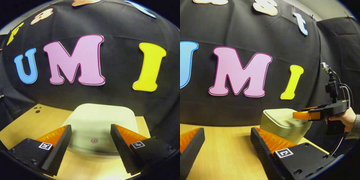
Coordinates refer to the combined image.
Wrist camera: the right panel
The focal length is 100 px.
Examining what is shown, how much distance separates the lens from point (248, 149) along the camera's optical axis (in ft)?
1.638

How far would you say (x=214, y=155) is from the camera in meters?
0.365

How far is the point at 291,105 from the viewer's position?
0.892 m

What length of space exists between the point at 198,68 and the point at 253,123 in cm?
60.7

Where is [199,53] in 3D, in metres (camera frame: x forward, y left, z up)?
(0.387, 0.346, 0.217)

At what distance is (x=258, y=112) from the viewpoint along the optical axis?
28.72 inches

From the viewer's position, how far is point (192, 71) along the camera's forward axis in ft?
1.287

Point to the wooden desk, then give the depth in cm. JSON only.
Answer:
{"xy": [227, 157], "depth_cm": 38.6}

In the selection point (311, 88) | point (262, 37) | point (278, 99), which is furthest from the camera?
point (311, 88)

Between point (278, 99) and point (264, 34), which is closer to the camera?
point (264, 34)

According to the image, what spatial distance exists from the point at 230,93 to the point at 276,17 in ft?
2.333

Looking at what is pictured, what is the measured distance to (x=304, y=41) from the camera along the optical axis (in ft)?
2.597

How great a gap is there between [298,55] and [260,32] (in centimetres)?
38.4

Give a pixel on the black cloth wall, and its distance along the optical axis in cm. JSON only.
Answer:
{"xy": [214, 107], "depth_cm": 53.3}

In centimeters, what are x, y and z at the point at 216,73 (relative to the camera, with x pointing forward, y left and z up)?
(47.0, 27.9, 10.0)

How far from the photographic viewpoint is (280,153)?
7.9 cm

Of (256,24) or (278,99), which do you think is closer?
(256,24)

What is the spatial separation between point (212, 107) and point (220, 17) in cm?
63.6

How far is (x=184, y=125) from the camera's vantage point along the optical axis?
49.0cm
